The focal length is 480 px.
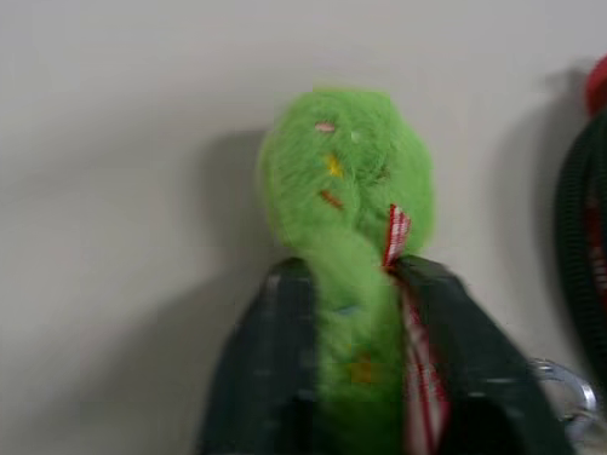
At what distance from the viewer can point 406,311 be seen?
0.09 m

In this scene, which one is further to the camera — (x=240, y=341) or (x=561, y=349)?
(x=561, y=349)

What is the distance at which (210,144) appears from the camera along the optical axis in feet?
0.39

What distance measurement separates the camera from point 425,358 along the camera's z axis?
0.07 metres

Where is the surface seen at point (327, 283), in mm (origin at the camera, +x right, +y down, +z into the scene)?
(4, 10, 87)

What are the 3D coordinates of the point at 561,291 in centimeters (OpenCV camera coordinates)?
(6.7, 1.6, 12.2)

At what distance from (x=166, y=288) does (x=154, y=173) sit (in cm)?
2.8

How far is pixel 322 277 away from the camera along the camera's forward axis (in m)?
0.09

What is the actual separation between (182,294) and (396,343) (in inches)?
1.79

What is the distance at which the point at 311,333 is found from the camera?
7.0 centimetres

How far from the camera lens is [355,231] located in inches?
3.80

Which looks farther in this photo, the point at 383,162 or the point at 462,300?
the point at 383,162

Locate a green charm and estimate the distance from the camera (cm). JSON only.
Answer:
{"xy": [344, 203], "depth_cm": 9.7}

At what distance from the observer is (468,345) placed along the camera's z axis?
0.07m

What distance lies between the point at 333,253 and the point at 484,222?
0.178ft

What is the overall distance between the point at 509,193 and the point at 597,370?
49mm

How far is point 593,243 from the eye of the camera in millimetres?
116
